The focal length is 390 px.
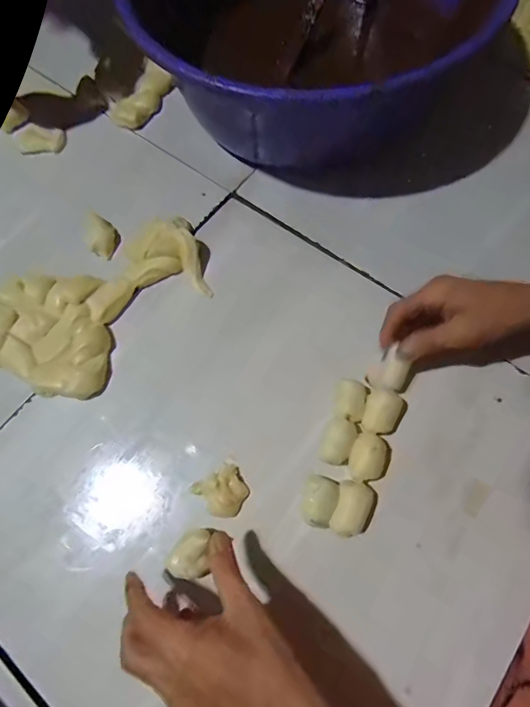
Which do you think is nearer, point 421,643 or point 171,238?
point 421,643

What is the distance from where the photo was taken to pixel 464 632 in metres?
0.357

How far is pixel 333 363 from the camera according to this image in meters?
0.442

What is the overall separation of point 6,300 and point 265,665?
44.0 cm

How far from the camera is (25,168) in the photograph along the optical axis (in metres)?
0.548

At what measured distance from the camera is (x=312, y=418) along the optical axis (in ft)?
1.478

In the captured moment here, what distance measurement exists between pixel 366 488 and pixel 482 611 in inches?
6.33

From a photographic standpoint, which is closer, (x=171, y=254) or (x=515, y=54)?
(x=171, y=254)

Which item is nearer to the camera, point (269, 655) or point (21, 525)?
point (269, 655)

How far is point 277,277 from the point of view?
45.4 centimetres

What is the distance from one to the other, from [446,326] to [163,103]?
490 millimetres

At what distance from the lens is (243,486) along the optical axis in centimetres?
37.2

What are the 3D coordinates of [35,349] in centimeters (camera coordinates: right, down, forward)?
(-25.1, -0.4, 43.2)

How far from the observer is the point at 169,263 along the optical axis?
0.458m

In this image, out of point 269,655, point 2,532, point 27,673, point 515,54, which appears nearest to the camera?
point 269,655

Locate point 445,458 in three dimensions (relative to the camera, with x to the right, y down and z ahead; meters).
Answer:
(0.190, 0.110, 0.411)

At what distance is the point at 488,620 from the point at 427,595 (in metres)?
0.053

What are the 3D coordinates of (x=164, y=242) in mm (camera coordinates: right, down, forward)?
(-115, -128, 453)

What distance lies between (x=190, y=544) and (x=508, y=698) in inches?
10.97

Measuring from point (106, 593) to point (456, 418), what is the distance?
41.9 cm

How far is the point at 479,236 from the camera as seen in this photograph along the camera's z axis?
539mm

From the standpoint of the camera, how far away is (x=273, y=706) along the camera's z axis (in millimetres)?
239

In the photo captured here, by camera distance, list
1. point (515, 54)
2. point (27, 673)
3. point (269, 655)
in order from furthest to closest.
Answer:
1. point (515, 54)
2. point (27, 673)
3. point (269, 655)
